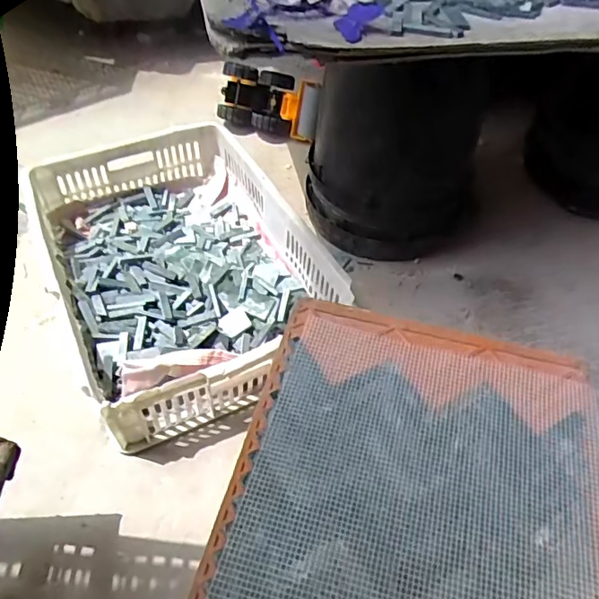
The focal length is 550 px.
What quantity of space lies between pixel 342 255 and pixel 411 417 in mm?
598

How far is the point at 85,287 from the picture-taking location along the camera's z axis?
2.762ft

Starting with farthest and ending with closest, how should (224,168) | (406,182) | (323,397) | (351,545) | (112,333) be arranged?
(224,168)
(406,182)
(112,333)
(323,397)
(351,545)

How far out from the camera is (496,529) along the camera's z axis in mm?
424

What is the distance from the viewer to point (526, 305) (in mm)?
1004

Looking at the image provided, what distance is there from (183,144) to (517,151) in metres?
0.739

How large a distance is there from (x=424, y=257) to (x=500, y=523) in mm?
677

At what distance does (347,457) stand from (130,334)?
46.8 cm

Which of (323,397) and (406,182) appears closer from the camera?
(323,397)

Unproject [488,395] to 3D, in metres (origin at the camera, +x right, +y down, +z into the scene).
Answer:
(0.171, 0.087, 0.496)

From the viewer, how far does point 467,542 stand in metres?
0.418

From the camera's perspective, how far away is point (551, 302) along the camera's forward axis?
1.011 meters

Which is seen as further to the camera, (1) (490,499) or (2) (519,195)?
(2) (519,195)

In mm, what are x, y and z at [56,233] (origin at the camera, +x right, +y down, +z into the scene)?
(-426, -116, 962)

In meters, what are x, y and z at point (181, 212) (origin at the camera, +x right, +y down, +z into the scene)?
(-0.226, -0.166, 1.053)

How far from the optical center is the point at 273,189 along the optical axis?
0.950m

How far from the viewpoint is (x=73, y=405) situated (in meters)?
0.810

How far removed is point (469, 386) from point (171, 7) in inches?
53.24

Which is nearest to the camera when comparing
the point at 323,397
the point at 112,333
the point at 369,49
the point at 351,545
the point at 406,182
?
the point at 351,545

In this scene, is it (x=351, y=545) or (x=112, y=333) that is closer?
(x=351, y=545)

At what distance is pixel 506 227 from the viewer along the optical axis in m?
1.114

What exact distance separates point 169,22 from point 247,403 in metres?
1.059

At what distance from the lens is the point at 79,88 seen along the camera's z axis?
1.268 metres
